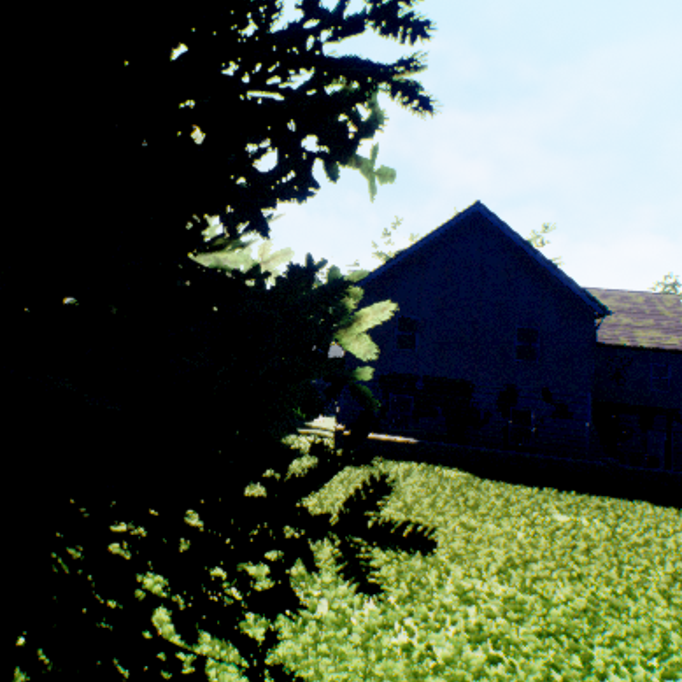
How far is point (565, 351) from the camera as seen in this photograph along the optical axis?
25.4 meters

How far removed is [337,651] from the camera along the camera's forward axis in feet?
16.1

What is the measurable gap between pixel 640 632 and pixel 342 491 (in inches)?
274

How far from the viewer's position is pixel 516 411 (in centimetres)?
2554

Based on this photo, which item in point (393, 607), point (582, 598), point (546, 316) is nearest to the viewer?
point (393, 607)

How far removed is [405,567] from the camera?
308 inches

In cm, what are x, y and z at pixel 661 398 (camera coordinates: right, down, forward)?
(1789, 320, 3502)

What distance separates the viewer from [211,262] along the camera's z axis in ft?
13.7

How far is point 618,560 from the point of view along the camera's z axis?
10.1 m

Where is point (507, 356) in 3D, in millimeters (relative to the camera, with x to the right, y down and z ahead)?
(6958, 625, 25425)

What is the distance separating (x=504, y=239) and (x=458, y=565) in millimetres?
19963

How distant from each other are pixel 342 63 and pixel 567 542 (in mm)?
10667

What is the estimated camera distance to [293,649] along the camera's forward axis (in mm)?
4759

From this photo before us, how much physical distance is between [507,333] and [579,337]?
2.87 m

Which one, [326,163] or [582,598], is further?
[582,598]

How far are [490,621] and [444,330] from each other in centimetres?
1979

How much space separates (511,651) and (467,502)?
8724mm

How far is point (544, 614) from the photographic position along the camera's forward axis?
6769 millimetres

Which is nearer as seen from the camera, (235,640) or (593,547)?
(235,640)

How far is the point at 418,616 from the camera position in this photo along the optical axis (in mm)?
6066

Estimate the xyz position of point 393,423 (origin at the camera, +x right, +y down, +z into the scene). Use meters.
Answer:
(2.18, 3.61, 25.60)

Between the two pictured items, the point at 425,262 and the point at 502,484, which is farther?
the point at 425,262

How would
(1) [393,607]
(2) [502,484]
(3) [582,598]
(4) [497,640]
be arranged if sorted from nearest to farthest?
(4) [497,640], (1) [393,607], (3) [582,598], (2) [502,484]
